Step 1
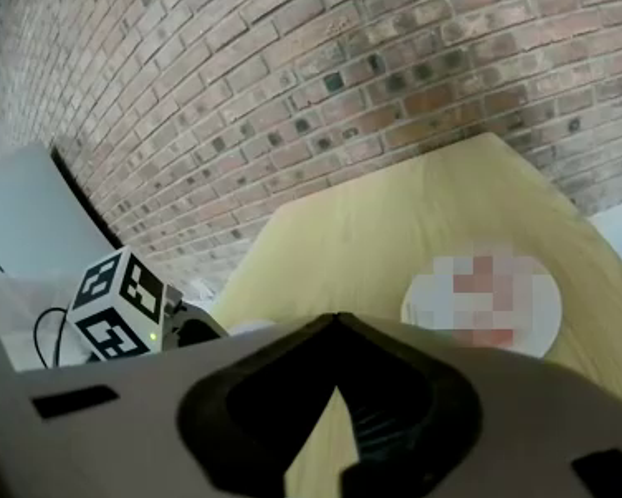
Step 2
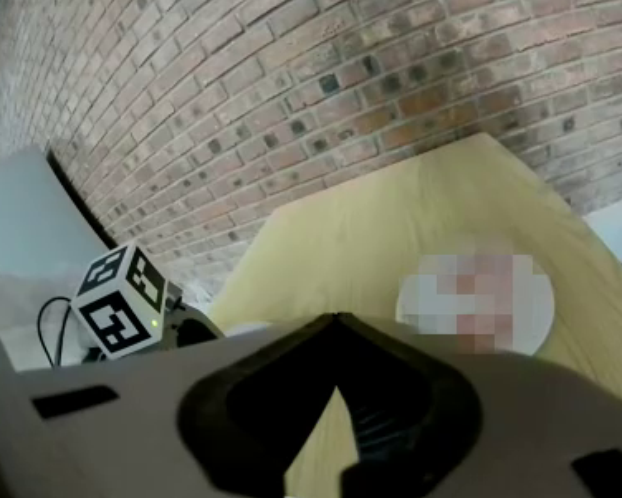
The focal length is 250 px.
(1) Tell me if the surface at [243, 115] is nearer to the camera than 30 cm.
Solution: no
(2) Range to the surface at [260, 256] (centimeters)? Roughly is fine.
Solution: Looks like 56 cm.
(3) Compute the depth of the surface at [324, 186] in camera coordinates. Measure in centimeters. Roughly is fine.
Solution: About 67 cm from the camera.
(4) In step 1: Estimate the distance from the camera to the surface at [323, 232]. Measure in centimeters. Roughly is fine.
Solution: The depth is 50 cm.
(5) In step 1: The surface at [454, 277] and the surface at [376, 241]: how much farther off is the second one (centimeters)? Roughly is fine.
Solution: About 13 cm further away.
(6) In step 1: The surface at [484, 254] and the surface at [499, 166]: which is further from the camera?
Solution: the surface at [499, 166]
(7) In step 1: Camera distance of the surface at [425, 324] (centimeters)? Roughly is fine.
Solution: Roughly 24 cm.
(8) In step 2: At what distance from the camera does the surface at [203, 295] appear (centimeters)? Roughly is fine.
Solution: 127 cm or so.
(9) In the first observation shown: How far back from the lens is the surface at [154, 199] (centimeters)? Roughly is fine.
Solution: Approximately 90 cm.
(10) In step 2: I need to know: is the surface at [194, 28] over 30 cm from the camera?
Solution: yes
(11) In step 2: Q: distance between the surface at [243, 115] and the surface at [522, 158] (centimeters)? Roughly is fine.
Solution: Roughly 74 cm.
